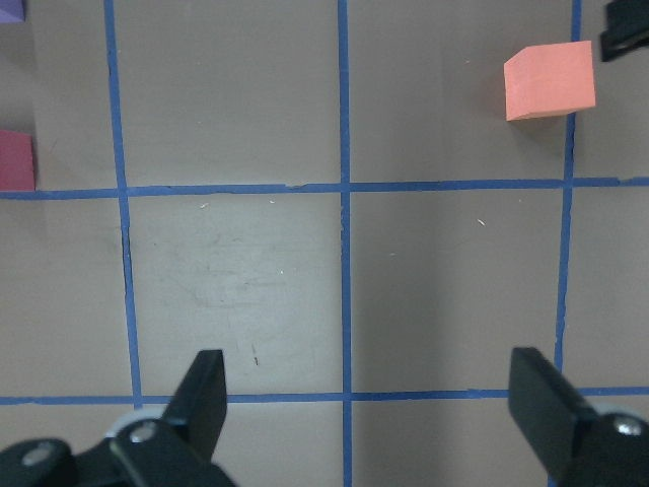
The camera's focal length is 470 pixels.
Range to the spot at (494, 225)?
[A] 110 cm [B] 51 cm [C] 24 cm
-> [B] 51 cm
How far is the spot at (400, 91) from the spot at (147, 283)?
[A] 16 cm [B] 75 cm [C] 34 cm
-> [C] 34 cm
Say the depth of the spot at (147, 283).
[A] 80 cm [B] 52 cm
-> [B] 52 cm
